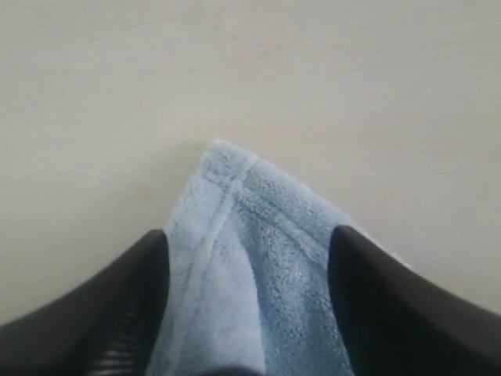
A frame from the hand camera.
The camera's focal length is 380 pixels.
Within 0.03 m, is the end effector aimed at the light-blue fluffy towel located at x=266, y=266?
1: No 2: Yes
2
